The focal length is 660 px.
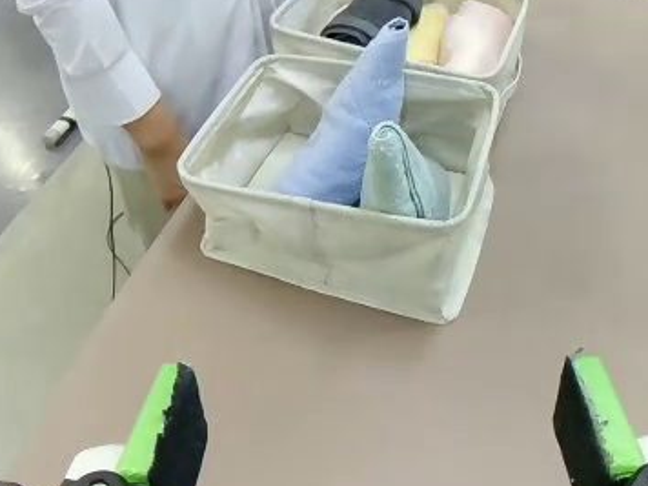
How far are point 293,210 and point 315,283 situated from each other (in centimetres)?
10.2

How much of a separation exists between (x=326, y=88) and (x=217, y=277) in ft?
0.799

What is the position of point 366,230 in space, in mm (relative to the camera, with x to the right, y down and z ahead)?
(37, -11, 566)

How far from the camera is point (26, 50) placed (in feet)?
8.518

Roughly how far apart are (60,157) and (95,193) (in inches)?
10.12

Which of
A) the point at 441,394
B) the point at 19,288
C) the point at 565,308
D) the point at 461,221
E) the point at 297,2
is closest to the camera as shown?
the point at 461,221

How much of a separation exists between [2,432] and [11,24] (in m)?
2.084

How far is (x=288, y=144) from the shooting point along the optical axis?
0.790 meters

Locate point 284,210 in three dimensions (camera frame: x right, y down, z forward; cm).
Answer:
(-3.5, -2.9, 58.5)

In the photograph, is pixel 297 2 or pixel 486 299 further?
pixel 297 2

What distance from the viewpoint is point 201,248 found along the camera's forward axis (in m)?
0.699

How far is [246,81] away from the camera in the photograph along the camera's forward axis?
717 mm

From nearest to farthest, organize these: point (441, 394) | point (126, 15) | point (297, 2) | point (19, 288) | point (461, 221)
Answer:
point (461, 221) → point (441, 394) → point (126, 15) → point (297, 2) → point (19, 288)

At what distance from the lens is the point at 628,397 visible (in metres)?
0.568

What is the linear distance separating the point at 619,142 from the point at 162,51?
23.46 inches

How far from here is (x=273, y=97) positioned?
751mm

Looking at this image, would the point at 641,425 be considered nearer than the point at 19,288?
Yes

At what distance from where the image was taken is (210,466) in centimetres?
54.6

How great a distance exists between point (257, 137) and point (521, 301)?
35.6 centimetres

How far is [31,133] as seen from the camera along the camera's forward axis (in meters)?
2.222

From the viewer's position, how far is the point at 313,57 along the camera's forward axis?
2.347 ft

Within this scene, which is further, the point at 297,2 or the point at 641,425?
the point at 297,2

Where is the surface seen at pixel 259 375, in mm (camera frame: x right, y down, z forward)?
(-61, 124, 603)
